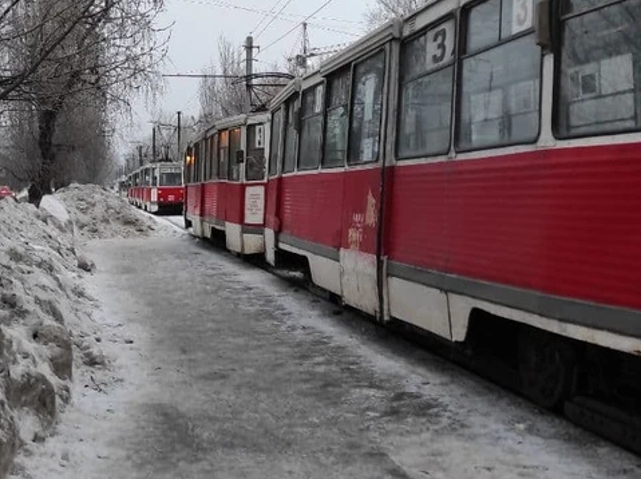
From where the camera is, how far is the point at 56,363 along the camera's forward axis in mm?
5673

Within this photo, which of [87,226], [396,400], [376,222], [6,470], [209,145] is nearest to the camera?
[6,470]

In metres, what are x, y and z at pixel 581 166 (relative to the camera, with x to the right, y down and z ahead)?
(1.37, -0.39, 4.76)

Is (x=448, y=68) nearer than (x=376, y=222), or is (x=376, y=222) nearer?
(x=448, y=68)

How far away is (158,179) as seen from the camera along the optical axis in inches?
1695

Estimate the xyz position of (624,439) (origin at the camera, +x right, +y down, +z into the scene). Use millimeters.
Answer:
(1626, 1071, 4974)

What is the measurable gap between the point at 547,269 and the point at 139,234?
75.6 ft

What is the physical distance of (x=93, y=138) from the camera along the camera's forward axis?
114 ft

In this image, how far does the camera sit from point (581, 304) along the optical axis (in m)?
4.73

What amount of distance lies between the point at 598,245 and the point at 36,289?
4.82 m

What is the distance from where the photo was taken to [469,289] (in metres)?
6.10

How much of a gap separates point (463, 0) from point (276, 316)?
4.73 m

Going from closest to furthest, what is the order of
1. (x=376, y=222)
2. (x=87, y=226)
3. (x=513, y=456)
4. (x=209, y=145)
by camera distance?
(x=513, y=456)
(x=376, y=222)
(x=209, y=145)
(x=87, y=226)

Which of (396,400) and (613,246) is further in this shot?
(396,400)

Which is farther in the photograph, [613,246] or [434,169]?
[434,169]

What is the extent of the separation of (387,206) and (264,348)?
5.63 ft

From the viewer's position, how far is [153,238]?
25.2 m

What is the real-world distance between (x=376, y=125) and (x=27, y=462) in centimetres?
506

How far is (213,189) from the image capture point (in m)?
20.3

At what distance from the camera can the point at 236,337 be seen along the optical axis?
8.58 m

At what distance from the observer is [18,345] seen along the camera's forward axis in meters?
5.00

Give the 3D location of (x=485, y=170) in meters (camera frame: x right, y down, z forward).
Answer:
(1.09, -0.47, 5.92)

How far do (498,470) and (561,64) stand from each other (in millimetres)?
2256
